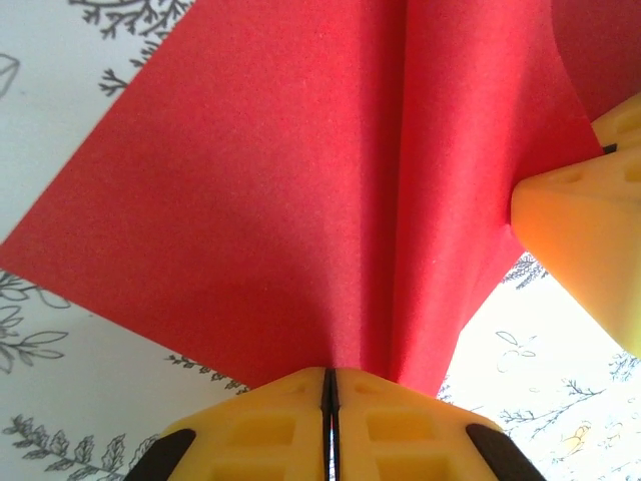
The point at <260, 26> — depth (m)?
0.065
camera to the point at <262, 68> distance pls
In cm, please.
6.7
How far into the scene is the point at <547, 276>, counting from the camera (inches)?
4.5
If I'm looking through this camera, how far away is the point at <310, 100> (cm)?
7.2
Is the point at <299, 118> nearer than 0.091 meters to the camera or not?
yes
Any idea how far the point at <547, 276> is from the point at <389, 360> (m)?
0.055
